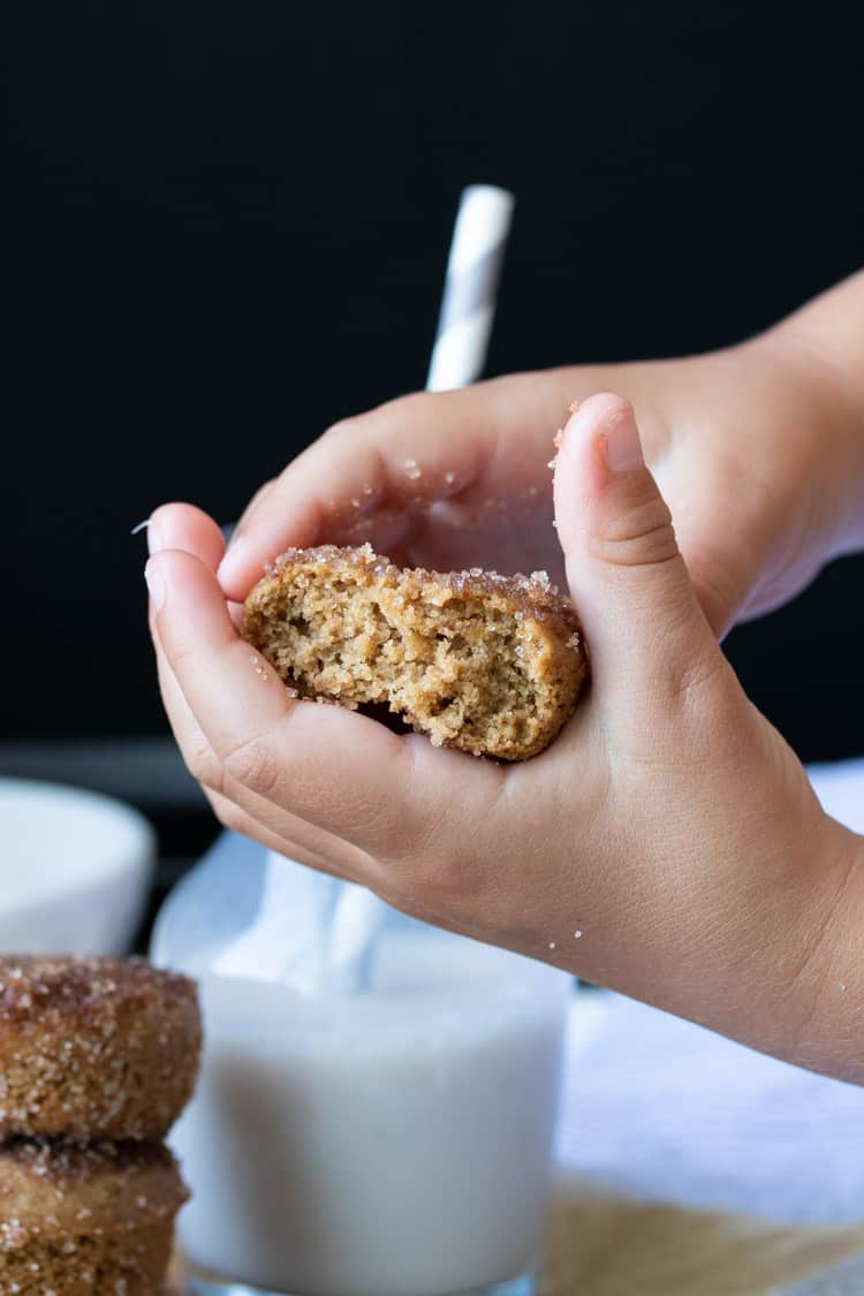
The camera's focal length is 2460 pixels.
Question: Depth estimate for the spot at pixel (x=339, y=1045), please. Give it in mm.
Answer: Approx. 432 mm

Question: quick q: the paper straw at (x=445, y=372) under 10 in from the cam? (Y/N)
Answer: N

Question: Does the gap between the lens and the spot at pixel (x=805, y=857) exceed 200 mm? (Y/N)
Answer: Y

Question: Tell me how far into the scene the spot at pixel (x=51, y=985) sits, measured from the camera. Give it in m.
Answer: Approx. 0.396 m

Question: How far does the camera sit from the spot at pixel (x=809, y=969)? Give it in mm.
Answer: Approx. 350 mm

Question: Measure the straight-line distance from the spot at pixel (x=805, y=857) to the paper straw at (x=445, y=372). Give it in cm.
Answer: Approx. 13.6 cm

